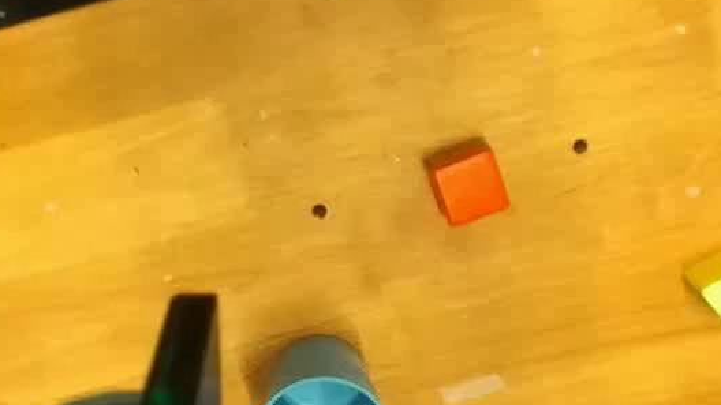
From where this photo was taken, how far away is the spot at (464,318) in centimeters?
62.6

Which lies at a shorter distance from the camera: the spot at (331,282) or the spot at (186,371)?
spot at (186,371)

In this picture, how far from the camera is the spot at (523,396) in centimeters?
64.5

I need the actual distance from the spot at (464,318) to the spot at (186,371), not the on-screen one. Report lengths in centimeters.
50.9

